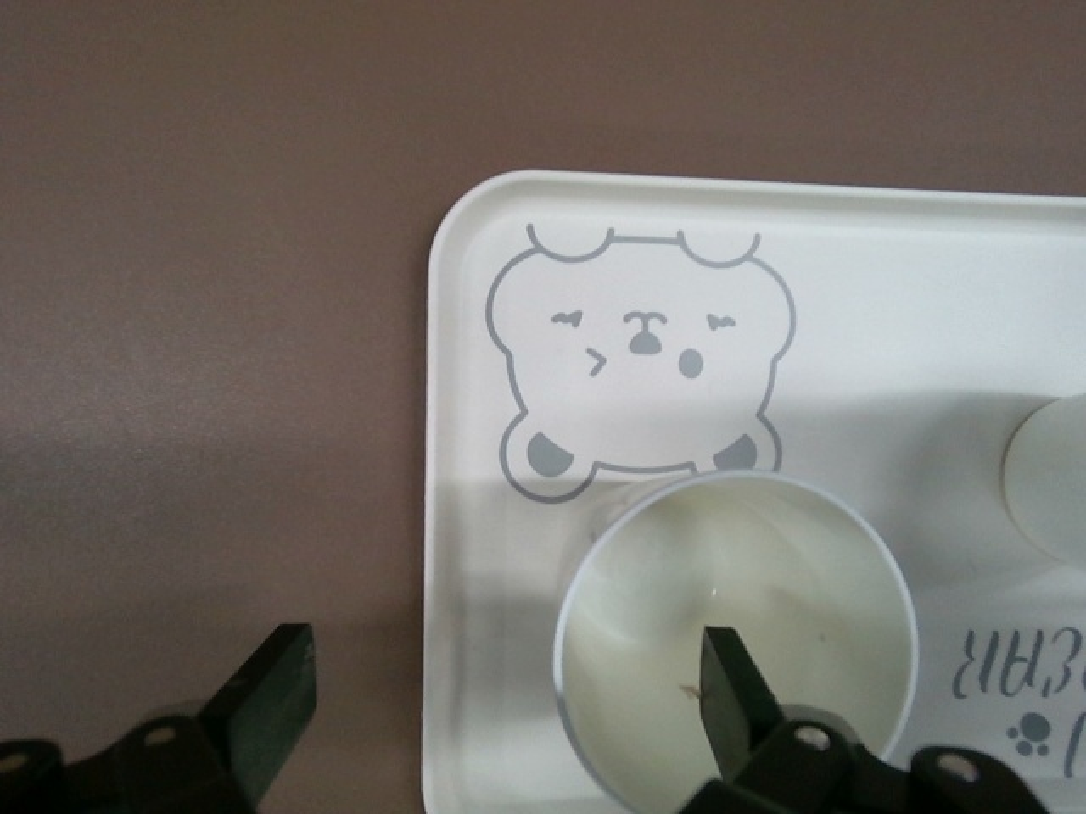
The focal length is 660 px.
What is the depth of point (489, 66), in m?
0.22
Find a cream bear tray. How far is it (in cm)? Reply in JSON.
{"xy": [857, 343], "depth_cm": 22.4}
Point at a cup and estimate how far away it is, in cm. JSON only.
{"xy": [1046, 450], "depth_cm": 20.9}
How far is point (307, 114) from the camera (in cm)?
21.1
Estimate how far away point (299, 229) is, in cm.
21.0
